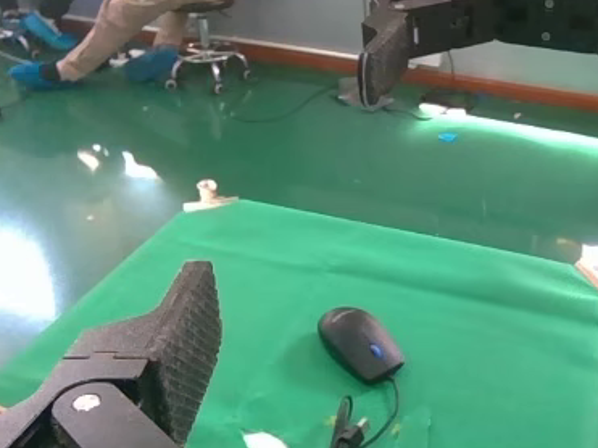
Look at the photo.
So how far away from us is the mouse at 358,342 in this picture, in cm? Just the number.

70.8

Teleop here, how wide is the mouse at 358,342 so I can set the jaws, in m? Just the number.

0.057

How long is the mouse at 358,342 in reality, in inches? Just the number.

3.7

